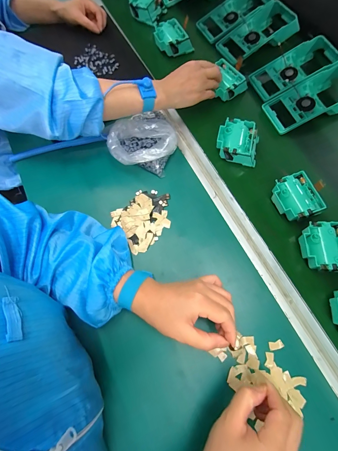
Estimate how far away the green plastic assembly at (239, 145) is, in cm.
45.6
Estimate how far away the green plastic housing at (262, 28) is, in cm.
56.7
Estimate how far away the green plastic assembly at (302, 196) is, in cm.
41.1
